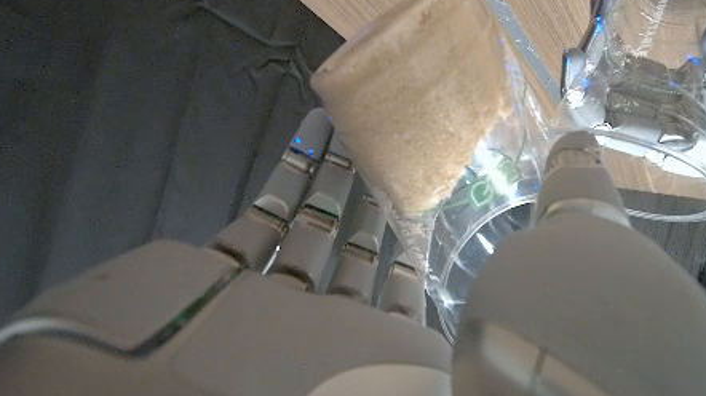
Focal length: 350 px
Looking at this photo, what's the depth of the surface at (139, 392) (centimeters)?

roughly 5 centimeters

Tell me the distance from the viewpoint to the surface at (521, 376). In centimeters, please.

roughly 5 centimeters

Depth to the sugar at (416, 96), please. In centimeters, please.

roughly 10 centimeters

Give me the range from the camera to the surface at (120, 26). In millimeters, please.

roughly 415 millimeters

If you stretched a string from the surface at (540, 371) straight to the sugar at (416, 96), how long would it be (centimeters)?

roughly 8 centimeters

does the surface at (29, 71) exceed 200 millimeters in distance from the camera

yes

